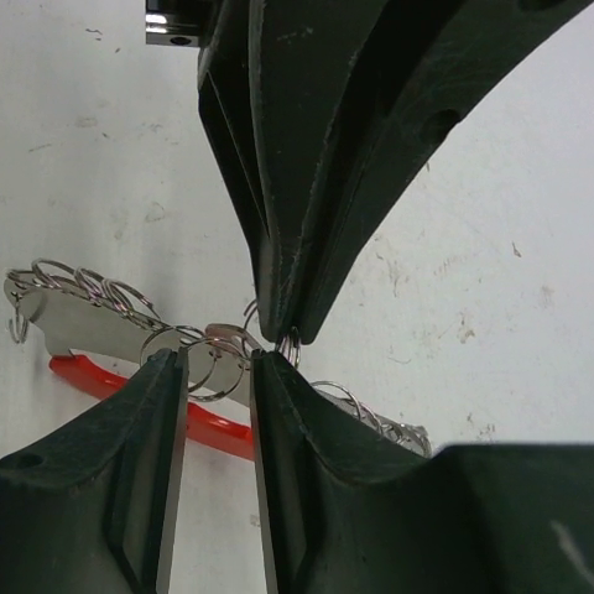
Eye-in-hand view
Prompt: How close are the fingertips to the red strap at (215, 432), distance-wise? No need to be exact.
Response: 85 millimetres

